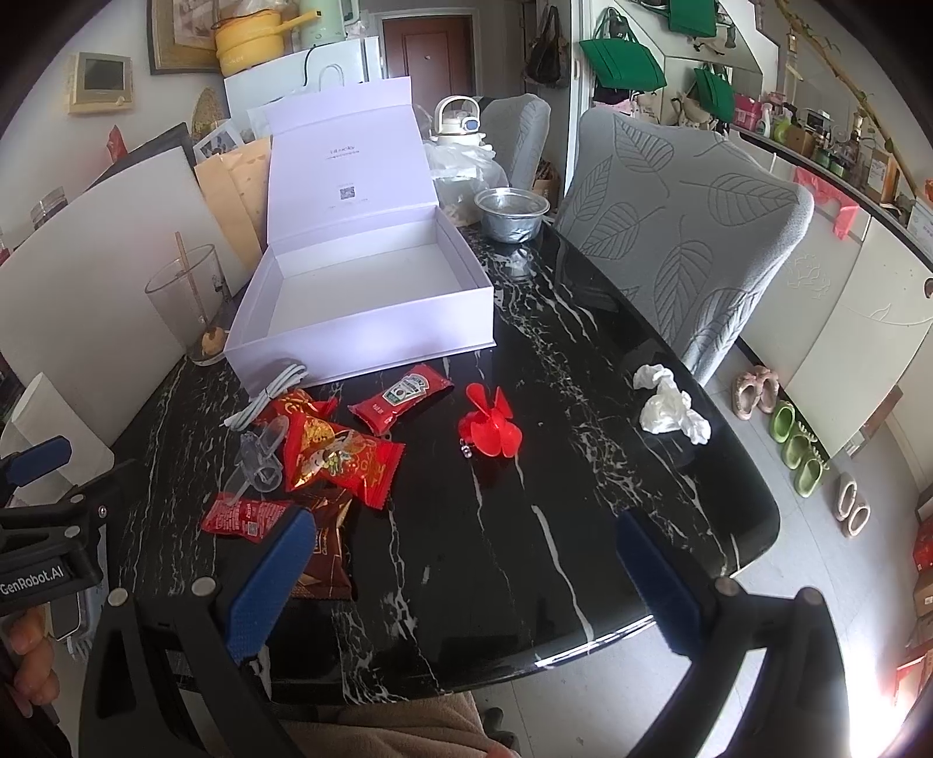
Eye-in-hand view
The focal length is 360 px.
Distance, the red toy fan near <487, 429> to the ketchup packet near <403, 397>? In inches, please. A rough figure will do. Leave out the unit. 3
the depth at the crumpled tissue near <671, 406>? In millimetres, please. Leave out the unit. 235
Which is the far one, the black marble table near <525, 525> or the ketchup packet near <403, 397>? ketchup packet
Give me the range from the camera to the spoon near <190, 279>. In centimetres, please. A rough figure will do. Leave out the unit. 25
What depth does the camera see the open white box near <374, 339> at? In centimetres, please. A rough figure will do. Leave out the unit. 28
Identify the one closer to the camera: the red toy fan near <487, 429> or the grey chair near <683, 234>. red toy fan
